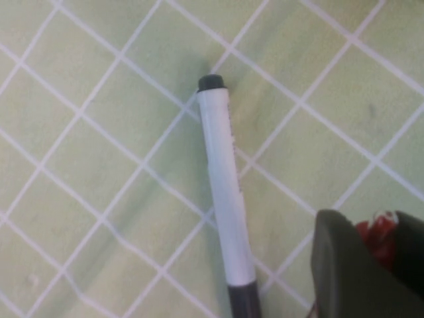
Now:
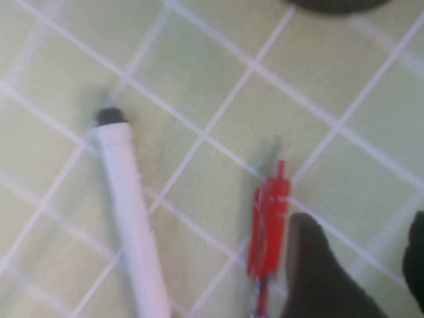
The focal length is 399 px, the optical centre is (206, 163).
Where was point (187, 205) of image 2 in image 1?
[279, 169]
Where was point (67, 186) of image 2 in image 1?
[167, 147]
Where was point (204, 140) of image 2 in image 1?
[300, 107]
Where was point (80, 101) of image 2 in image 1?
[186, 69]
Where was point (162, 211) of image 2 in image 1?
[254, 173]
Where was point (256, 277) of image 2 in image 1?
hidden
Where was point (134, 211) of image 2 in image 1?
[234, 169]
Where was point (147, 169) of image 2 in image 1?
[243, 134]
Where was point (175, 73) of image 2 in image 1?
[276, 44]
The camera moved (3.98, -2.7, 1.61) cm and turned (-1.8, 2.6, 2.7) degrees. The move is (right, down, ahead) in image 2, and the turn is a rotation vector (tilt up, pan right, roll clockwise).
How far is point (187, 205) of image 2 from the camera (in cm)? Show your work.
Match in image 1: (279, 169)
Lens distortion: small
Corrected for the turn = (279, 169) rotated by (1.8, -2.6, -2.7) degrees = (260, 153)
Shift in x = 260 - 187 = 73 px
Pixels from centre = 260 - 206 = 54 px
Depth = (focal length × move right - pixels from centre × move ahead) / shift = (399 × 3.98 - 54 × 1.61) / 73 = (1588.02 - 86.94) / 73 = 1501.08 / 73 = 20.6 cm
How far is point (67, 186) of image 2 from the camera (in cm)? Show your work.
Match in image 1: (167, 147)
Lens distortion: small
Corrected for the turn = (167, 147) rotated by (1.8, -2.6, -2.7) degrees = (148, 137)
Shift in x = 148 - 67 = 81 px
Pixels from centre = 148 - 206 = -58 px
Depth = (focal length × move right - pixels from centre × move ahead) / shift = (399 × 3.98 - (-58) × 1.61) / 81 = (1588.02 - (-93.38)) / 81 = 1681.4 / 81 = 20.8 cm
